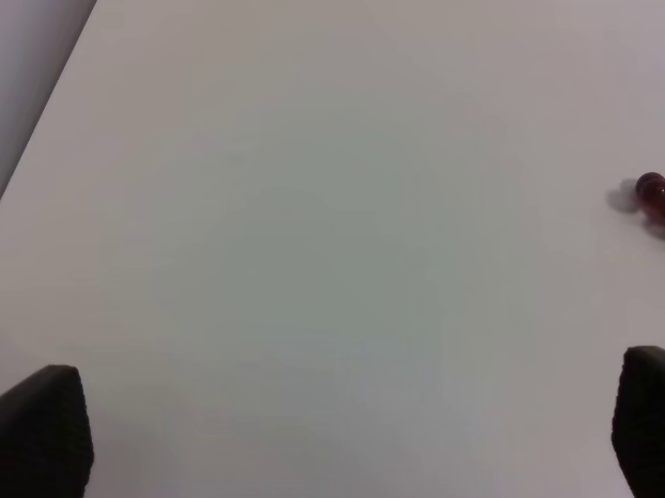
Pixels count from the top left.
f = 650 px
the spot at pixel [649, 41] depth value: 531 mm
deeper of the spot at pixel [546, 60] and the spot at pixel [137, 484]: The spot at pixel [546, 60]
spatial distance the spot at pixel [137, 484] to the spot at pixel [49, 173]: 231 mm
